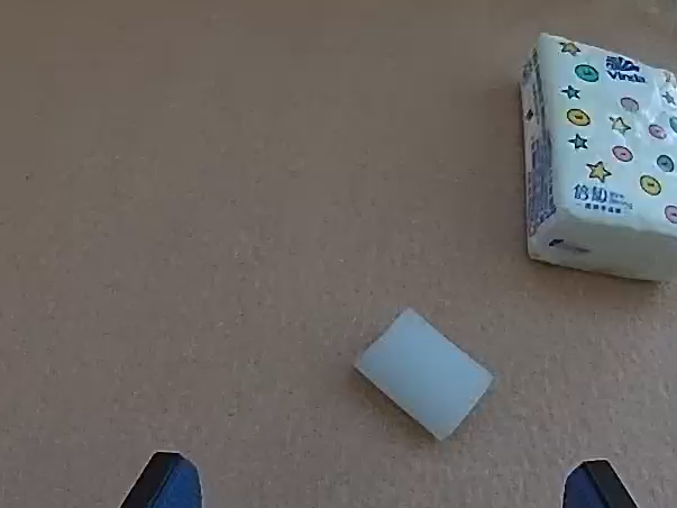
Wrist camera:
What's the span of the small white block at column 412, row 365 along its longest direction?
29 millimetres.

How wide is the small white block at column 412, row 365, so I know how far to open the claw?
20 millimetres.

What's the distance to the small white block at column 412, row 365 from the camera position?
166 millimetres.

